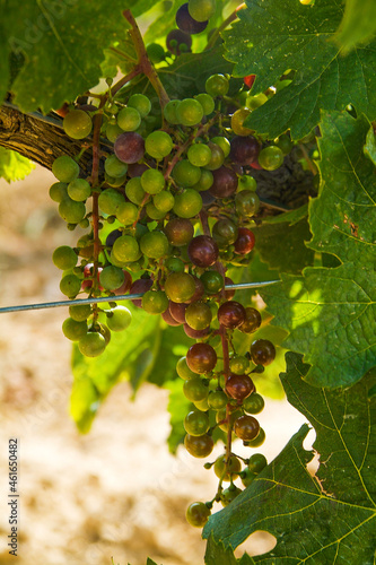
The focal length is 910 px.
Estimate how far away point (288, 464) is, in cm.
36.7
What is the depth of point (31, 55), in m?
0.306
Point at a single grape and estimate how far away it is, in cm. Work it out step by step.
Position in the image: (201, 358)
Opposite edges: (190, 347), (212, 368)
Size in pixels = sqrt((212 - 190)**2 + (368 - 347)**2) = 30 px
True size ~ 1.3 cm
Distance from the camera = focal length * true size / size in pixels = 910 * 1.3 / 30 = 39.4 cm
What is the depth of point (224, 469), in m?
0.387
